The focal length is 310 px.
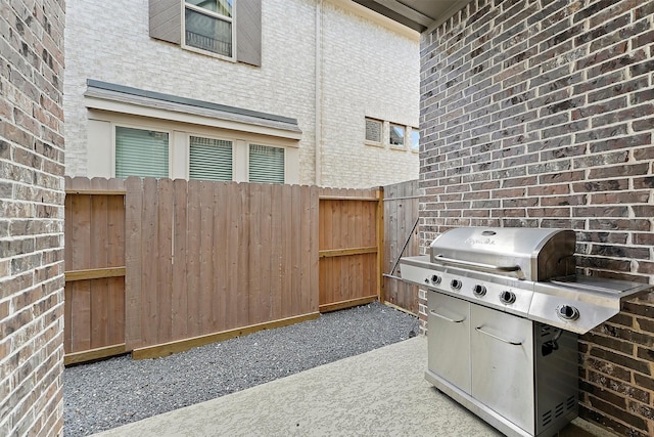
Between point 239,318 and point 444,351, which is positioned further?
point 239,318

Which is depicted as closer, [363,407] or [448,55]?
[363,407]

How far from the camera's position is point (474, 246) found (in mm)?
2131

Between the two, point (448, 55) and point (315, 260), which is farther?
point (315, 260)

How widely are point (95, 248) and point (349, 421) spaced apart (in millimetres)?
2922

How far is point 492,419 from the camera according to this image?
2.01 meters

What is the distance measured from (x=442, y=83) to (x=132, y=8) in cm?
491

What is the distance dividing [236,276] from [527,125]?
3.36m

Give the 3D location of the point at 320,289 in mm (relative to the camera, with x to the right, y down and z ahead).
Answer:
(-100, 1065, 4641)

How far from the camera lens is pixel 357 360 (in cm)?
304

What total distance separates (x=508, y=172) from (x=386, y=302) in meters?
3.05

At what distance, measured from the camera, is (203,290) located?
3.58 metres

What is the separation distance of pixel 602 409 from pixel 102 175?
19.5 ft

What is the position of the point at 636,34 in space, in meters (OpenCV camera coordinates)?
(1.86, -1.10, 1.85)

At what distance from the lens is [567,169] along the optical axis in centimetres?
220

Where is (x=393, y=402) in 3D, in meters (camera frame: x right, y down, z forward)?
(0.51, 1.40, 2.35)

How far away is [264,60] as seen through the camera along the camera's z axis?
5941mm

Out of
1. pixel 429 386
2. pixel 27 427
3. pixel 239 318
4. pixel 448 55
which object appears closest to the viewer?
pixel 27 427

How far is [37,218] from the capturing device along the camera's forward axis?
4.95ft

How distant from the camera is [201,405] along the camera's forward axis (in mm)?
2369

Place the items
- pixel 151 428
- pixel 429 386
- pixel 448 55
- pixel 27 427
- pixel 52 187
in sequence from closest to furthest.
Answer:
pixel 27 427, pixel 52 187, pixel 151 428, pixel 429 386, pixel 448 55

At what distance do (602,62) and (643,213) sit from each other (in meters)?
1.00

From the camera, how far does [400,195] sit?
4.74m
